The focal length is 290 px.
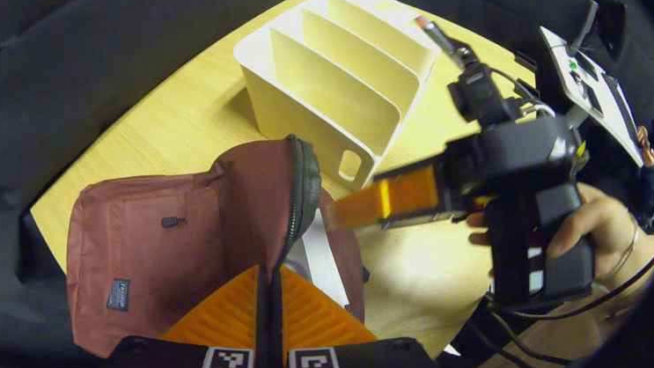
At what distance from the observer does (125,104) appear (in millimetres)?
425

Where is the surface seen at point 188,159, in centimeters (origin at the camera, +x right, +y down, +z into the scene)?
(-23.5, -4.5, 43.8)

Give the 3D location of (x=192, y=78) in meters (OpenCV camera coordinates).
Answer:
(-0.280, -0.257, 0.513)

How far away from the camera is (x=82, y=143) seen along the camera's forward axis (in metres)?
0.38

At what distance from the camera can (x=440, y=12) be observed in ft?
3.40

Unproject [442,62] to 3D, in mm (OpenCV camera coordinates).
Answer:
(308, -328, 607)

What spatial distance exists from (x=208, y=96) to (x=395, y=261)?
0.48 metres

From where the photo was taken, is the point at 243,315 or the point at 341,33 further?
the point at 341,33

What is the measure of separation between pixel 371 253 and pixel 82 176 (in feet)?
1.76

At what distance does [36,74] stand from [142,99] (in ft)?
0.90

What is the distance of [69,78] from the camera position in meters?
0.26

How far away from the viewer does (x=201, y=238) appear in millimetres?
304

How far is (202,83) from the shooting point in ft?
1.67

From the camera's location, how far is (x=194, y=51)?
504mm

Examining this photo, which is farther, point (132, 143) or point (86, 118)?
point (132, 143)

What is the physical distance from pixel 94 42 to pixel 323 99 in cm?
38.2

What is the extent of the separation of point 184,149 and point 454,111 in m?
0.55

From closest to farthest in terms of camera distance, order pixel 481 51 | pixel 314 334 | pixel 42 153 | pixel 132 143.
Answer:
pixel 314 334 → pixel 42 153 → pixel 132 143 → pixel 481 51

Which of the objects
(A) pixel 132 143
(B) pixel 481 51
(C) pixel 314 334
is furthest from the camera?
(B) pixel 481 51

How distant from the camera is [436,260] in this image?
1.343ft

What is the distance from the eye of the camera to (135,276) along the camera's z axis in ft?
0.83

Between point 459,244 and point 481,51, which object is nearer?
point 459,244

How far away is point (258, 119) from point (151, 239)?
272 millimetres
